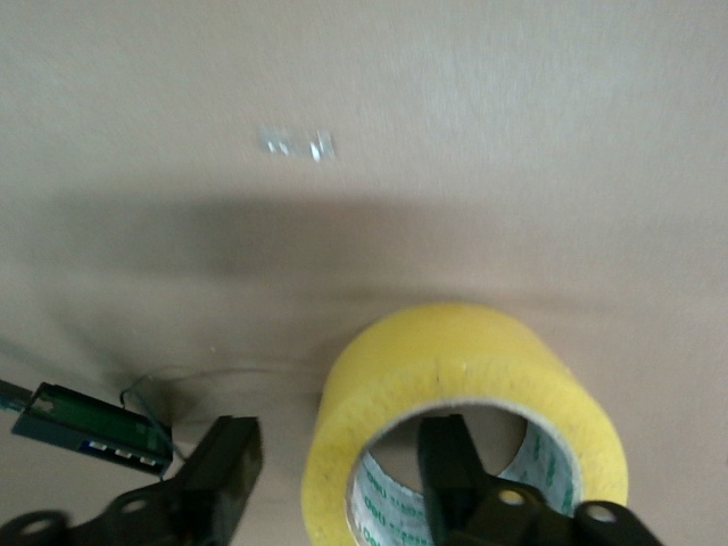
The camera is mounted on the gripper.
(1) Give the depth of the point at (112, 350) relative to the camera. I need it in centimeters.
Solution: Roughly 19.2 cm from the viewpoint.
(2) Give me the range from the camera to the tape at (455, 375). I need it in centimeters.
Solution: The depth is 13.0 cm.
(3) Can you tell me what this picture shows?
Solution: A close-up from a gripper shows its black jaws by a large yellow roll on a plain beige surface, with a small green circuit board and a shiny clear scrap nearby.
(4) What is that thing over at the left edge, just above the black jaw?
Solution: It looks like a small green circuit board with a thin dark wire attached.
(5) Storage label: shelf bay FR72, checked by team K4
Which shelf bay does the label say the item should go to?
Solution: FR72
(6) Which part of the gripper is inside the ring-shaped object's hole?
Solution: The right black jaw
